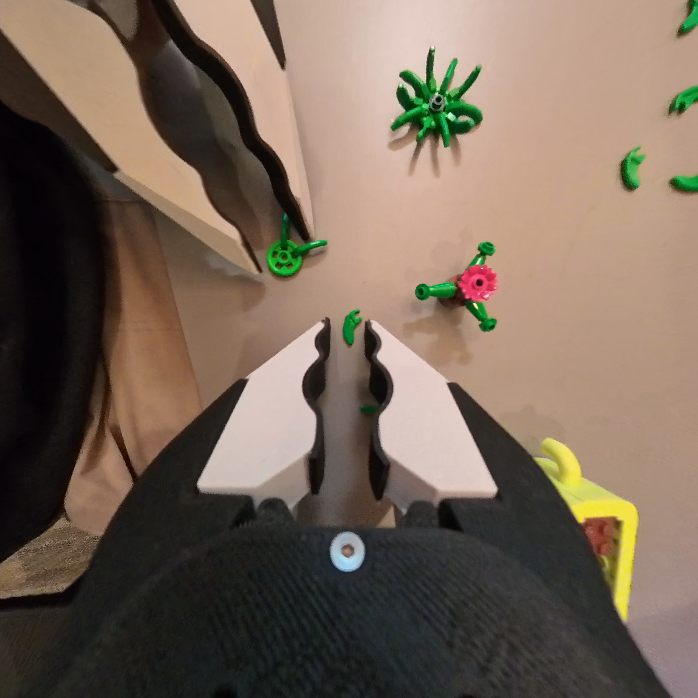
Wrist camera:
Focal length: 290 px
Where along the depth axis is the point at column 57, row 1, counting from the camera?
The camera's distance to the point at column 57, row 1 comes out to 7.9 centimeters.
Where along the depth axis is the point at column 43, row 402, counting from the camera?
The camera's distance to the point at column 43, row 402 comes out to 16.9 centimeters.
Where along the depth axis is the point at column 99, row 184, counting from the camera?
The camera's distance to the point at column 99, row 184 comes out to 19.1 centimeters.
Where along the depth axis is the point at column 685, row 381, counting from the camera?
The camera's distance to the point at column 685, row 381 comes out to 15.2 centimeters.
Where along the depth axis is the point at column 114, row 476, counting from the camera?
The camera's distance to the point at column 114, row 476 comes out to 20.8 centimeters.
Where along the depth axis is the point at column 693, row 32, counting from the camera?
The camera's distance to the point at column 693, row 32 comes out to 14.0 centimeters.
the depth at the point at column 335, row 501?
The point at column 335, row 501 is at a depth of 16.7 centimeters.
